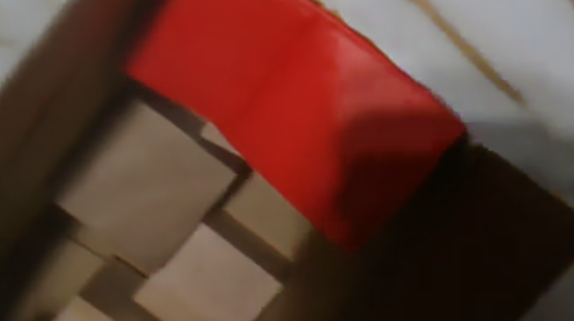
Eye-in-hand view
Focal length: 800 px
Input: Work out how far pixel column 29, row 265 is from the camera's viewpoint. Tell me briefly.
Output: The camera is 420 mm from pixel column 29, row 265.
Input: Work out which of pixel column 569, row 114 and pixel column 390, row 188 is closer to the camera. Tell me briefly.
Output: Pixel column 390, row 188, by the look of it.
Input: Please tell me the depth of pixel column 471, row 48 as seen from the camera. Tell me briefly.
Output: Around 408 mm.
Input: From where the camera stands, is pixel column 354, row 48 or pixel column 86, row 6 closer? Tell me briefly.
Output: Pretty sure it's pixel column 86, row 6.
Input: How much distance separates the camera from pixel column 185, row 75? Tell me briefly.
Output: Somewhere near 285 mm.
